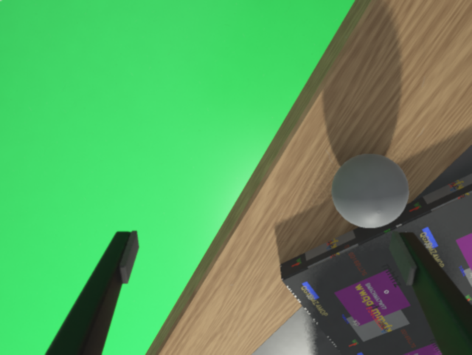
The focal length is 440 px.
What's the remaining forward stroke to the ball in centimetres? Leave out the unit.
6.1
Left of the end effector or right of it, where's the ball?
right
